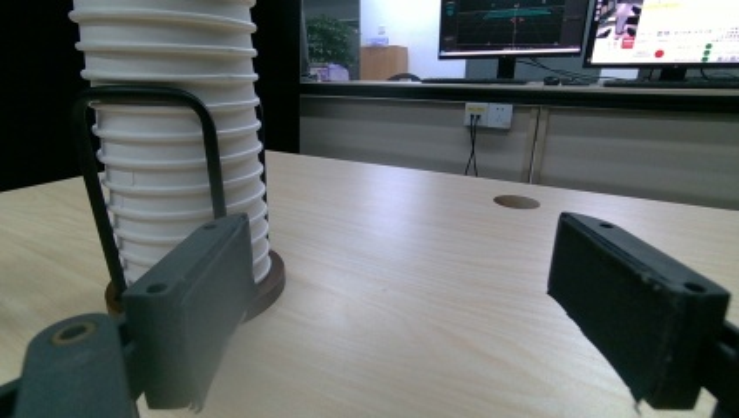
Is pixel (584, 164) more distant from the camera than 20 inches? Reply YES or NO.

YES.

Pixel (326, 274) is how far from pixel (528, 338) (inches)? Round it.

Approx. 5 inches.

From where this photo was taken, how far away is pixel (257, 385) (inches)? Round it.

Approx. 7 inches.

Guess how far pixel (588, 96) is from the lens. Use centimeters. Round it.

Approx. 121 centimeters.

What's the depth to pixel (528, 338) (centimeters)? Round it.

Approx. 20 centimeters.

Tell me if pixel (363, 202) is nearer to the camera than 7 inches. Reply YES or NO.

NO.

